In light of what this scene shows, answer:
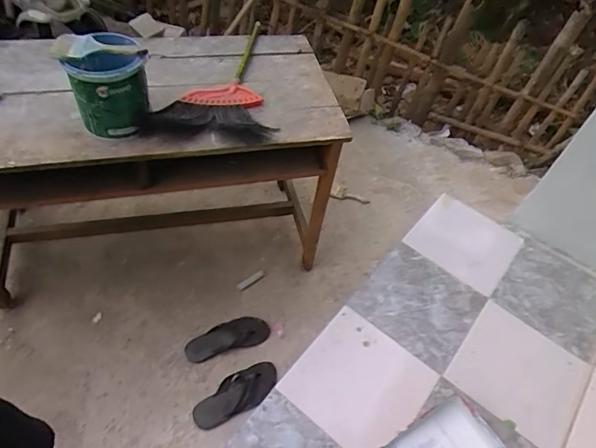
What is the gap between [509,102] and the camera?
7.756 feet

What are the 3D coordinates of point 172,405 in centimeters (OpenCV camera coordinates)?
(-39.4, 57.0, 138.6)

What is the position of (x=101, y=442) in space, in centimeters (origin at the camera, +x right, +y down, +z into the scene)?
(-58.0, 64.5, 130.4)

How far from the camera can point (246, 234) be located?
1791 millimetres

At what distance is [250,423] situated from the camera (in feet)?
4.369

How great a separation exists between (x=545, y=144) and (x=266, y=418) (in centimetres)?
205.7

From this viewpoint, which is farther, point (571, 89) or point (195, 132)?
point (571, 89)

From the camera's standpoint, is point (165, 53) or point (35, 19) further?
point (35, 19)

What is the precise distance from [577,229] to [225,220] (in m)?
1.409

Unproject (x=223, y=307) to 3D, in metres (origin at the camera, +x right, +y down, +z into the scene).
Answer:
(-0.270, 0.301, 1.601)

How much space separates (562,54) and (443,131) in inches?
26.32

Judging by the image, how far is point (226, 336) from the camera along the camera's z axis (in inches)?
60.29

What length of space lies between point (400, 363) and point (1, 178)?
50.51 inches

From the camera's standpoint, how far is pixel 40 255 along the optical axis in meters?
1.642

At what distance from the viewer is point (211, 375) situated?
1.450 meters

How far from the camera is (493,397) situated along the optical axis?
1443mm

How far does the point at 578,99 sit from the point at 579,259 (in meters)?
0.891

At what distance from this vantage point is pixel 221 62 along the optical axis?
53.67 inches

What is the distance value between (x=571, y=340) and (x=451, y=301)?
0.436 meters

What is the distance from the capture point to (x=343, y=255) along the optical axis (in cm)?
181.3

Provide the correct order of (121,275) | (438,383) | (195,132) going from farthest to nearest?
(121,275), (438,383), (195,132)

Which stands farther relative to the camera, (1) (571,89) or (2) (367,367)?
(1) (571,89)

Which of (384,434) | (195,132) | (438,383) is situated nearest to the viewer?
(195,132)
